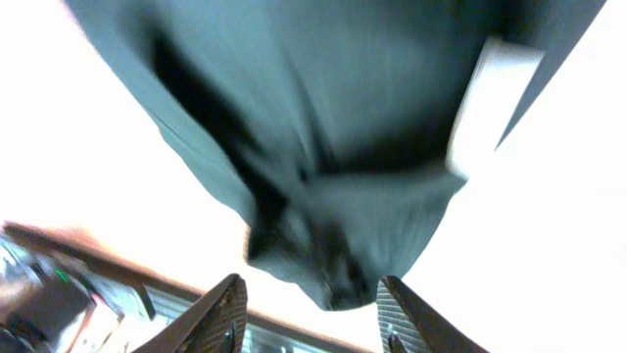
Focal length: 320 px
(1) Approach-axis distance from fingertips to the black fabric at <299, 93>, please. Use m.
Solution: about 0.095 metres
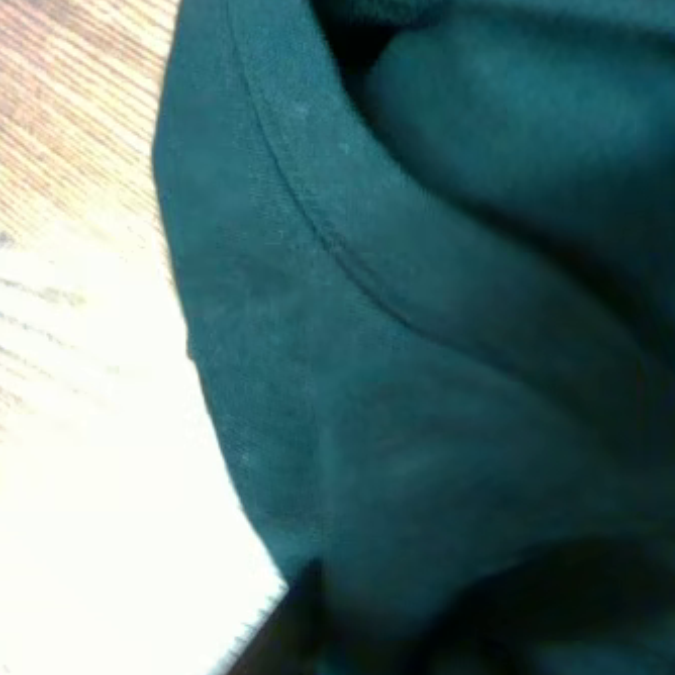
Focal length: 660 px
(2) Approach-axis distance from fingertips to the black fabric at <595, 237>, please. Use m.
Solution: about 0.083 metres
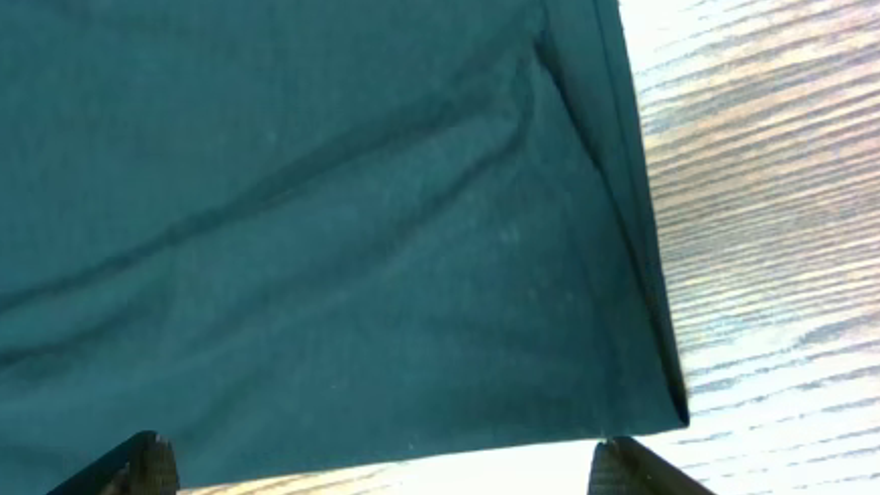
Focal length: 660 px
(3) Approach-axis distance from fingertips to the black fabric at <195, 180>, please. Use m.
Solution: about 0.211 metres
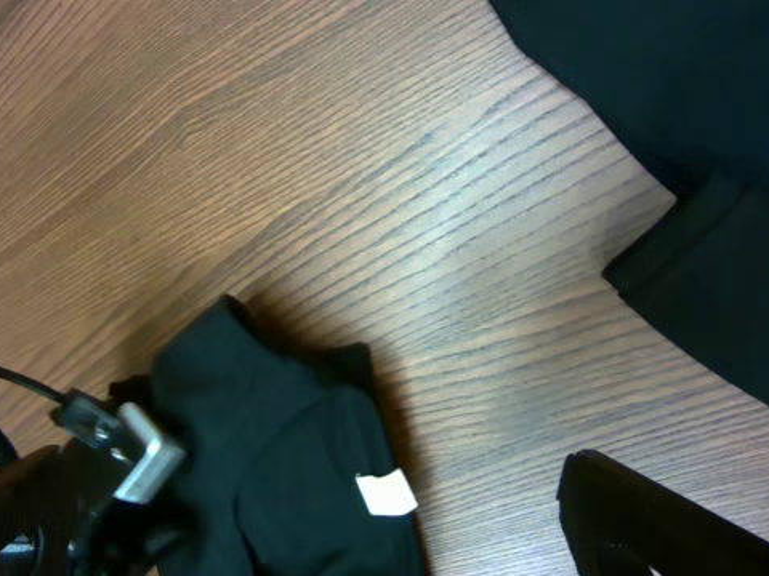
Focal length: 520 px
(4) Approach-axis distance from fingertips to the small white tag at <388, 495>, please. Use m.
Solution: about 0.161 metres
